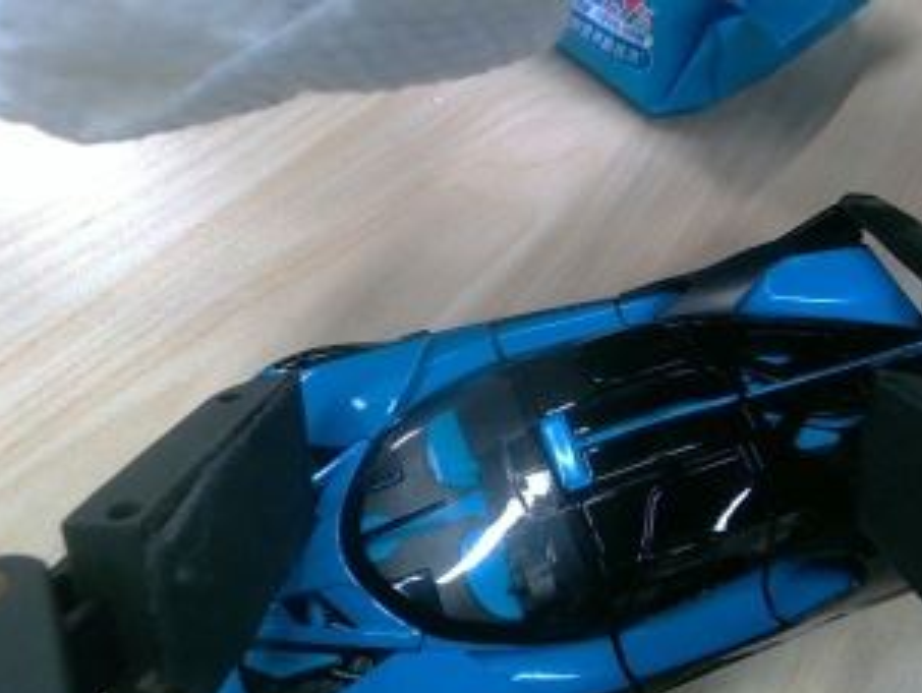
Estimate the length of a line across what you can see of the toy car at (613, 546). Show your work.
True span ~ 6.3 cm
Endpoints: (548, 312), (654, 691)
Span in pixels = sqrt((654 - 548)**2 + (691 - 312)**2) = 394 px
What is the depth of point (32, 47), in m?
0.070
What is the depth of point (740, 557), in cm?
9.4
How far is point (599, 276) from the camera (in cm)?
15.8
